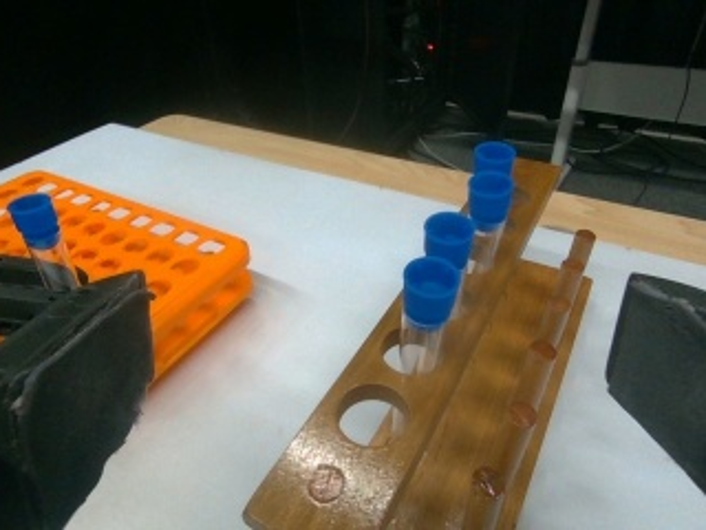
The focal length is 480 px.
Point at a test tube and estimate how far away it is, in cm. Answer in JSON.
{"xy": [34, 215], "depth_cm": 18.6}
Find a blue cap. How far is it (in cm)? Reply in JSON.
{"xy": [429, 274], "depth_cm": 14.3}
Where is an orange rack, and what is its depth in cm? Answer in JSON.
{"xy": [122, 235], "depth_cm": 31.8}
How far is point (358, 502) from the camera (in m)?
0.128
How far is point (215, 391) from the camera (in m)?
0.267
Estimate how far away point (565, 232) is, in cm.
39.4
